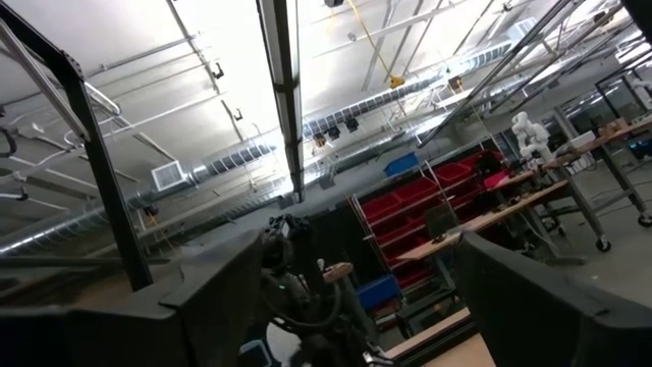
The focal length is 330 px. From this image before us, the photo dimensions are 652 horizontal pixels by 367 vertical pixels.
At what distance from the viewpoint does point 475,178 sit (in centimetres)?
472.7

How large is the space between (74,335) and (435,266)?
3.547 m

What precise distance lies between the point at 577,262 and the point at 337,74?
3.171 m

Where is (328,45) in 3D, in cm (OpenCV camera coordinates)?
(0.9, -142.8, 335.5)

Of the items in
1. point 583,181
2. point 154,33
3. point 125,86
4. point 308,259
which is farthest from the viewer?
point 583,181

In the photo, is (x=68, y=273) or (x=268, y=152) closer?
(x=268, y=152)

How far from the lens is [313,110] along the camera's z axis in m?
4.300

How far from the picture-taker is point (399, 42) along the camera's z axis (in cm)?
383.3

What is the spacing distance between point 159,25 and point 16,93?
1.200 meters

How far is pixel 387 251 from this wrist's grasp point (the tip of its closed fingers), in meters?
4.431

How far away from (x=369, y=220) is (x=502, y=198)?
1.694m

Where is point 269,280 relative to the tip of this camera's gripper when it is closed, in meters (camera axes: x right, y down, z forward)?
(-0.095, 0.121, 0.369)

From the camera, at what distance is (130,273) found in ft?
2.459

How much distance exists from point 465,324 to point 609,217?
175.98 inches

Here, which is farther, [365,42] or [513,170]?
[513,170]

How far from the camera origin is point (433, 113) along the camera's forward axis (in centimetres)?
519.1

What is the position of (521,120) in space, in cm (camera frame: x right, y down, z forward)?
(209.5, -69.5, 353.7)

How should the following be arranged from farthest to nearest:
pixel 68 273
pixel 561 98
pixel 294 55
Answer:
pixel 561 98, pixel 68 273, pixel 294 55

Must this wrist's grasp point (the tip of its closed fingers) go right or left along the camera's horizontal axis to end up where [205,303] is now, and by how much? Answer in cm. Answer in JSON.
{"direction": "left", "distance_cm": 3.6}

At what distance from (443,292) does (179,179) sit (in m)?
3.055

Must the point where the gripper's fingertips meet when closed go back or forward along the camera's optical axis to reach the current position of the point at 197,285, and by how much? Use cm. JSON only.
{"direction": "back", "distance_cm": 4.3}

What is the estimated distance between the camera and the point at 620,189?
11.870 ft

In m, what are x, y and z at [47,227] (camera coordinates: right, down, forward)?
(-3.131, 0.478, 3.633)

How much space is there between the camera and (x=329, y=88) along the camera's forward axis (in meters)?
4.029

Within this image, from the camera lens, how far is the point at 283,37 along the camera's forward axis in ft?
6.046

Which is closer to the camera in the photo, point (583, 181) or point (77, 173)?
point (77, 173)

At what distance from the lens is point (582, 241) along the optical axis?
3.677m
